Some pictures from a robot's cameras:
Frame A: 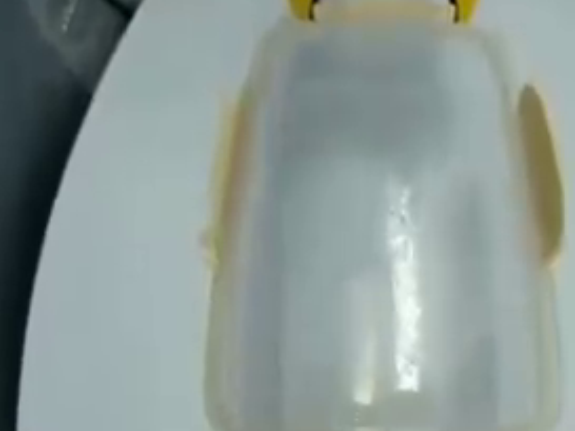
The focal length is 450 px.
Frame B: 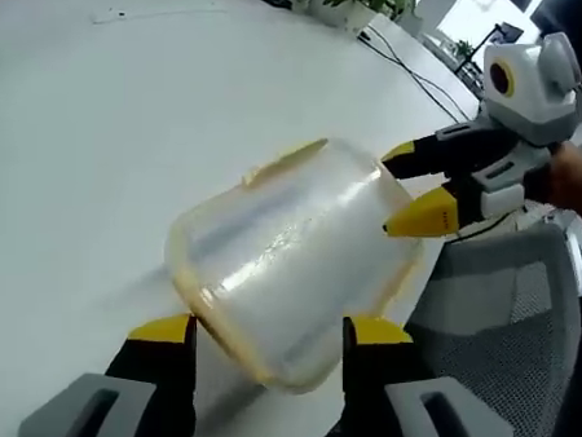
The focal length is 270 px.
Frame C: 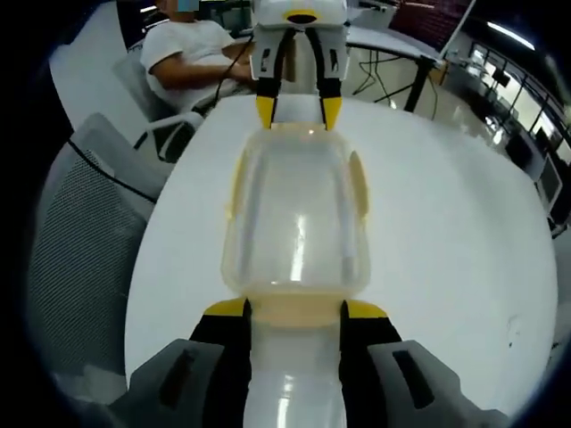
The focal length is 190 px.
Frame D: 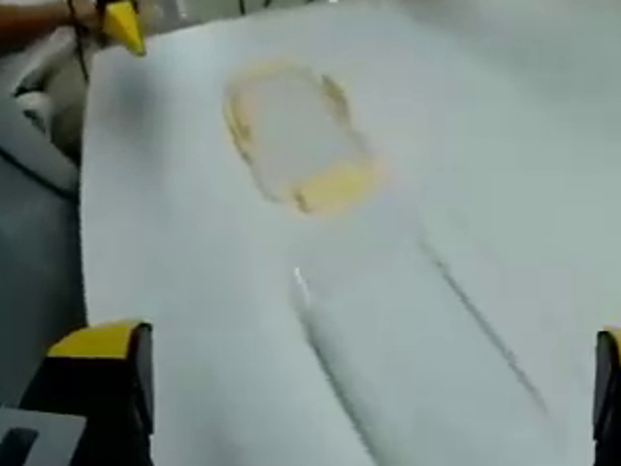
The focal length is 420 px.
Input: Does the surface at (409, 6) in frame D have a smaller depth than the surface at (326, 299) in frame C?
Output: no
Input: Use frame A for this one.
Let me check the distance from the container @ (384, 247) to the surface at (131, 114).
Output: 201 mm
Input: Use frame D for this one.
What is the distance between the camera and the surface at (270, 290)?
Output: 296 mm
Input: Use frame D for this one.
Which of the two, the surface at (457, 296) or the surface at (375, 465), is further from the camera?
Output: the surface at (457, 296)
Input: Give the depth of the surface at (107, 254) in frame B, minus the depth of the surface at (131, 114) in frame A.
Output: -132 mm
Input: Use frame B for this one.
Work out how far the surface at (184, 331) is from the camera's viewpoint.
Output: 93 mm
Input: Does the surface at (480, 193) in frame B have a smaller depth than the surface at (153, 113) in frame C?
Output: yes
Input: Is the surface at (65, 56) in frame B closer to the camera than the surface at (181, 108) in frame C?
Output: yes
